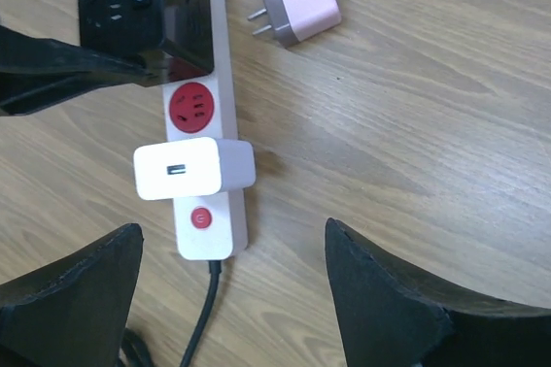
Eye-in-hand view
Question: Suppose the image is rotated so its right edge becomes the top edge. Would the pink adapter @ [300, 8] be below or above the white power strip @ [210, 221]?
Answer: above

Question: Packing a shelf left to right in the order shown in the photo, does the pink adapter @ [300, 8] go in before or after the white charger @ [199, 167]?
Answer: after

